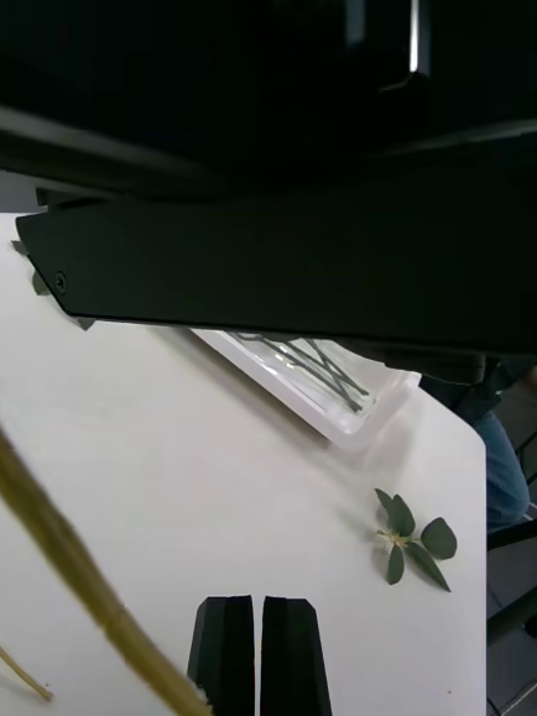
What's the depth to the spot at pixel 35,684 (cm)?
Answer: I'd say 24.3 centimeters.
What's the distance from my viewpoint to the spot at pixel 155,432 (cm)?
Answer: The depth is 44.4 centimeters.
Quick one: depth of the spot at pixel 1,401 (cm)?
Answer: The depth is 37.9 centimeters.
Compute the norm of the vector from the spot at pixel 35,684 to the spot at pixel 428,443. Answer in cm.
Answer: Best guess: 62.2 centimeters.
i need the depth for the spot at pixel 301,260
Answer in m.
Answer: 0.062 meters from the camera.
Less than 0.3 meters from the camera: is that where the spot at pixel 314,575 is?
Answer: no
